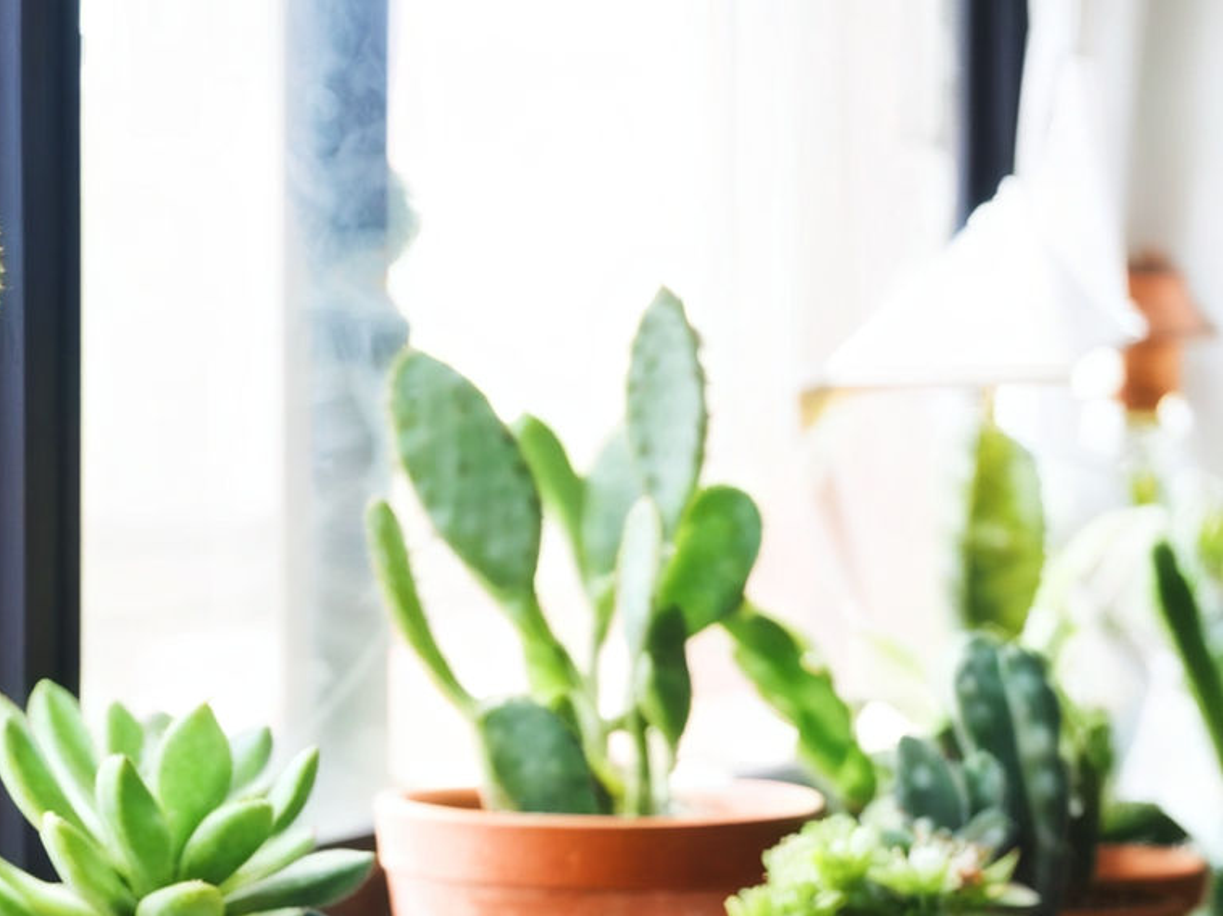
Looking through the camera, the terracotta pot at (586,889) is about 57.1 in away.
